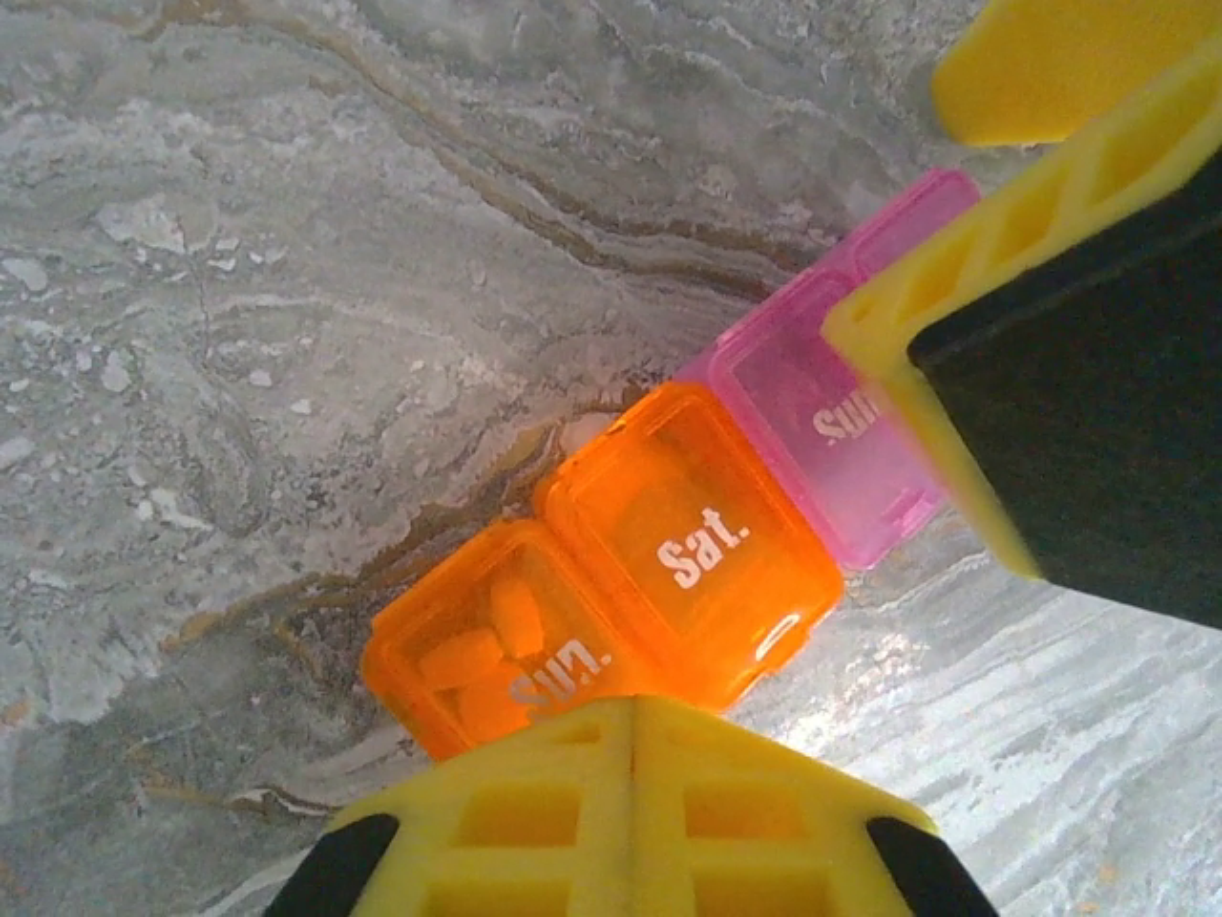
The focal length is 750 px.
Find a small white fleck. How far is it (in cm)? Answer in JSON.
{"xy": [23, 268], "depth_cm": 10.0}
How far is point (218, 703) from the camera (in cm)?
10.3
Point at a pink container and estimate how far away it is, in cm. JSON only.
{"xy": [850, 469], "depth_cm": 10.7}
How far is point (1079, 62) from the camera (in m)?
0.121
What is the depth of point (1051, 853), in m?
0.142
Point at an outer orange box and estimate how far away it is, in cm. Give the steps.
Pixel: (680, 526)
Edge pixels: (608, 430), (780, 667)
Size in pixels = √((780 − 608)² + (667 − 430)²) = 293 px
Actual size ≈ 4.0 cm
Distance from the camera = focal length × actual size ÷ size in pixels = 750 × 4.0 ÷ 293 = 10.2 cm
